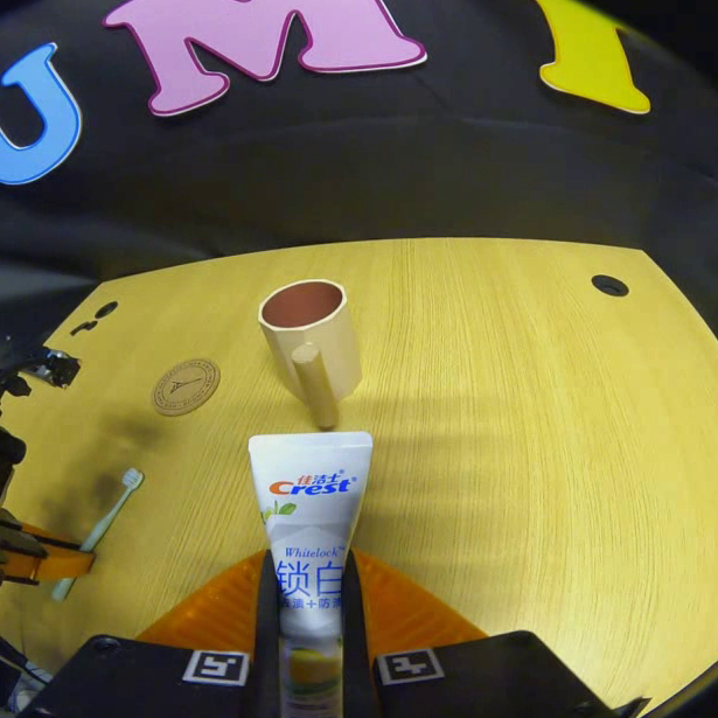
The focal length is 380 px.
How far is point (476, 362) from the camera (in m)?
0.326
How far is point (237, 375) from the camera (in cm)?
40.3
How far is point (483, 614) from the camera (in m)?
0.176
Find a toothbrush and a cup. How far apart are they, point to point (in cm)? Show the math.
Toothbrush: at (134, 475), depth ≈ 32.6 cm
Cup: at (306, 309), depth ≈ 33.9 cm
Offset across the image ≈ 24.1 cm
Depth offset = 33.9 - 32.6 = 1.3 cm
Distance = √(offset across the image² + depth offset²) = √(24.1² + 1.3²) = 24.1 cm
